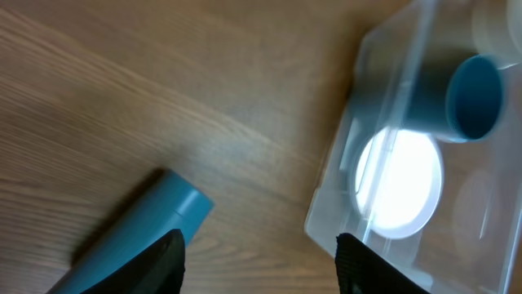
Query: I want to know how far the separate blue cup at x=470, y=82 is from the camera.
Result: approx. 31.3 centimeters
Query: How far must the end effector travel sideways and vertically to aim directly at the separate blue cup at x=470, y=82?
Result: right by 24.8 centimeters and up by 0.5 centimeters
